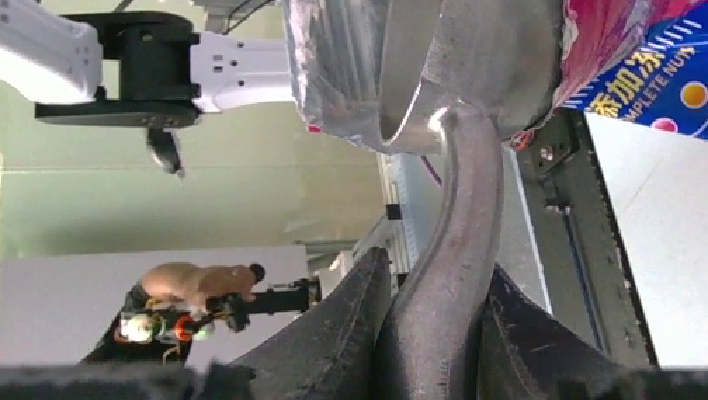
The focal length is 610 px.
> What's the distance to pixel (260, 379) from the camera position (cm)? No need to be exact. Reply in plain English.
From the lens, pixel (260, 379) is about 7 cm away.
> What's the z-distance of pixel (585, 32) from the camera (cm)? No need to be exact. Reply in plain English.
The distance from the camera to pixel (585, 32) is 13 cm.
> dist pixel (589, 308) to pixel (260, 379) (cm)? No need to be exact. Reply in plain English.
The vector from pixel (589, 308) to pixel (260, 379) has a length of 53 cm.
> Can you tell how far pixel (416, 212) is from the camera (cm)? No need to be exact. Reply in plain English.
From the lens, pixel (416, 212) is about 97 cm away.
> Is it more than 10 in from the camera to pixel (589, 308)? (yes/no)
Yes
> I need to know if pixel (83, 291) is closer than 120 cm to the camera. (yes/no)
No
